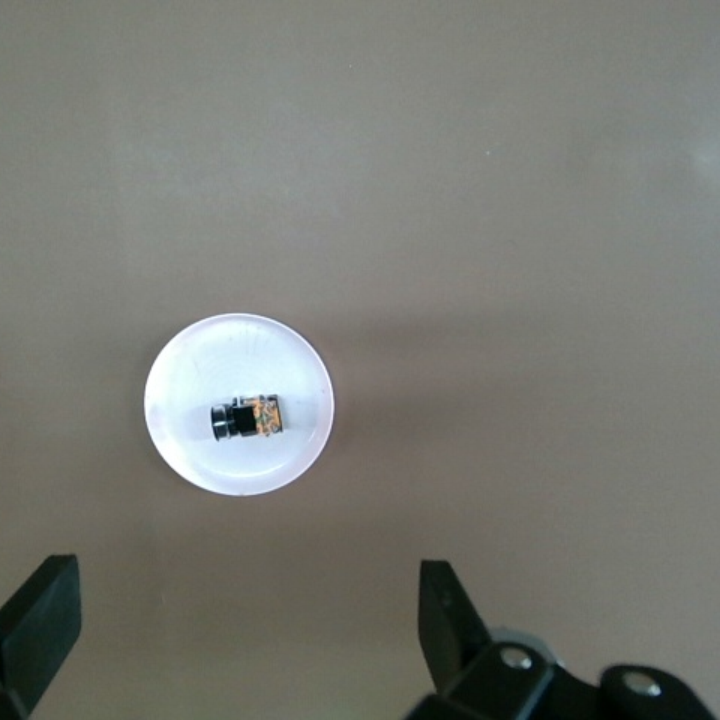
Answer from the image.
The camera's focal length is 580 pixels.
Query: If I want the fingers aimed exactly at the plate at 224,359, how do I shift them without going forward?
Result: left: 54 mm and up: 15 mm
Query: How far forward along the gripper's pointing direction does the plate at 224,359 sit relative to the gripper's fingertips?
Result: 415 mm
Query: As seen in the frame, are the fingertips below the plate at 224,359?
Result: yes
